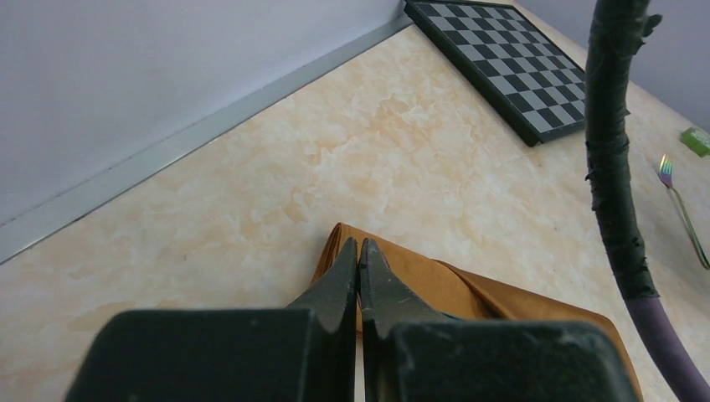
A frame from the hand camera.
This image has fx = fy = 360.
1. How far off is the spot at pixel (475, 204) from whoever took this picture? No need to be exact.
About 37 cm.
2. Depth to the spot at pixel (399, 69), please. No need to be exact.
About 46 cm.
3. Estimate the distance that separates the spot at pixel (475, 204) and the spot at pixel (671, 205). No need to be exact.
About 38 cm.
4. For this image, is the camera closer to the spot at pixel (268, 40) or not, when compared with the spot at pixel (515, 89)? (yes/no)
Yes.
5. closer one? the spot at pixel (356, 296) / the spot at pixel (636, 383)
The spot at pixel (356, 296).
6. From this vantage point, how far off is the spot at pixel (671, 205)? No need to be exact.
About 53 cm.
